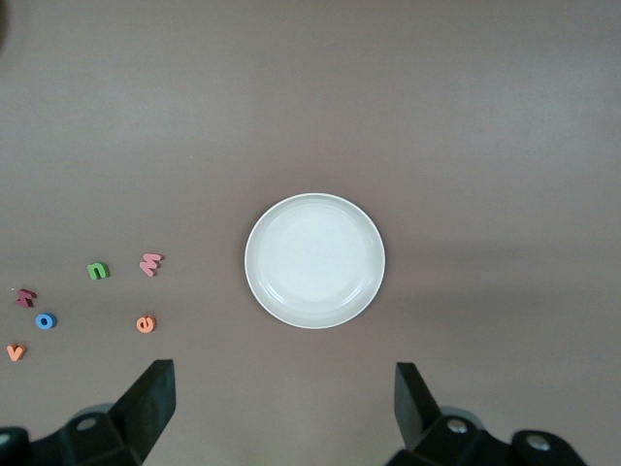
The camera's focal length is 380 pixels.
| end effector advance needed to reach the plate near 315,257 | 39 centimeters |
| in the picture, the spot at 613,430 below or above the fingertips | below |
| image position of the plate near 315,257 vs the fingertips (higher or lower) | higher |
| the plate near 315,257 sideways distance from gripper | 2 centimeters right |
